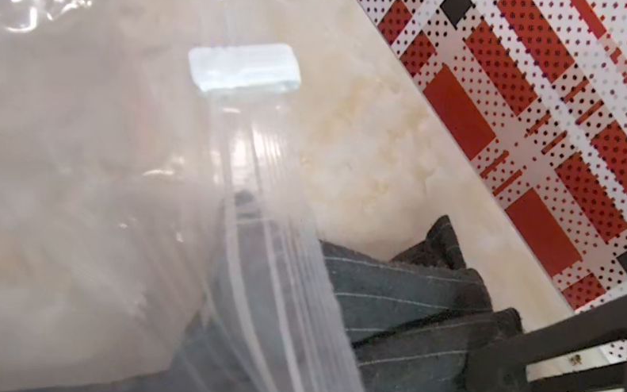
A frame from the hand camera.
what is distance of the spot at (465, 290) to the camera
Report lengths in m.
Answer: 0.240
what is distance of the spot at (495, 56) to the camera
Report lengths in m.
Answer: 0.406
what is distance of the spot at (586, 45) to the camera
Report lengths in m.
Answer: 0.361
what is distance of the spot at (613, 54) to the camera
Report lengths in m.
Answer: 0.351
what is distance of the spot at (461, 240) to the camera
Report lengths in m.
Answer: 0.300
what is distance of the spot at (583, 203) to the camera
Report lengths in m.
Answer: 0.383
